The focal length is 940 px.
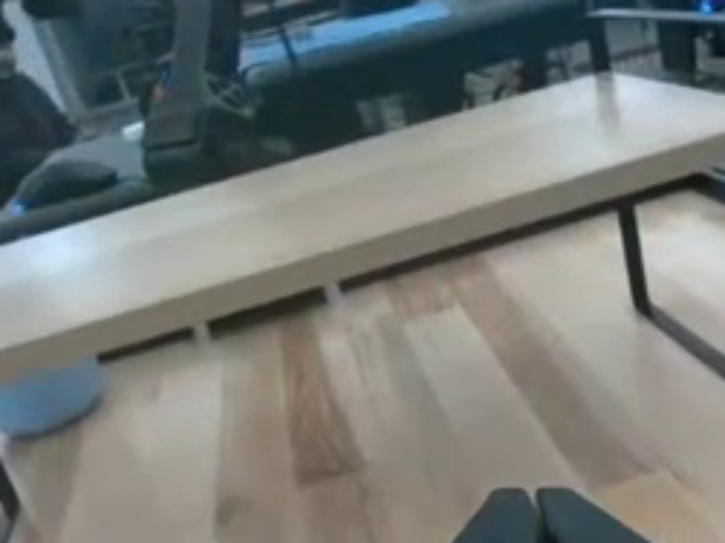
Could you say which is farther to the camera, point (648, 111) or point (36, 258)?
point (36, 258)

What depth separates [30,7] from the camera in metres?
0.599

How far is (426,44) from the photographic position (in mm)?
1117

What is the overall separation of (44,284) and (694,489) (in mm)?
288

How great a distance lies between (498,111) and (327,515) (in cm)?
22.5

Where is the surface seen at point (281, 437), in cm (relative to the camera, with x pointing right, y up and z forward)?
(-4.6, -9.8, 54.8)

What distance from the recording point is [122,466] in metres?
0.573

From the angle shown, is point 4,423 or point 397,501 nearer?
point 397,501

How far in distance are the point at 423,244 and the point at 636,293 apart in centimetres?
29.5

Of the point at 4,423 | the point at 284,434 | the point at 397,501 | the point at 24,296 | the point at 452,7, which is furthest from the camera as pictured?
the point at 452,7

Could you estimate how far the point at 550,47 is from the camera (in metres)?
1.153

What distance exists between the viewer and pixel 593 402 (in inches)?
19.19

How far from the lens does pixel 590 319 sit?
591mm

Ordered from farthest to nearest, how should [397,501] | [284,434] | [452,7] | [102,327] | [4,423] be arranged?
[452,7] > [4,423] > [284,434] > [397,501] > [102,327]

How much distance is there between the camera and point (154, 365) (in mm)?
728

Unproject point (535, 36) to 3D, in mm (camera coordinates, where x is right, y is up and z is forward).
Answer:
(210, 280, 1144)

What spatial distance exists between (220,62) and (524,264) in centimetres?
27.8

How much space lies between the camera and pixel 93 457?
0.594 metres

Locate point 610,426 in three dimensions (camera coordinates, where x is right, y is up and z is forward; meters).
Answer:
(0.126, -0.078, 0.460)

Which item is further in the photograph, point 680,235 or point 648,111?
point 680,235

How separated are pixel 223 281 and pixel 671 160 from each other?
0.550ft

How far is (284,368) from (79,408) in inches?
5.85

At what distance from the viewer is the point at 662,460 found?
417 millimetres
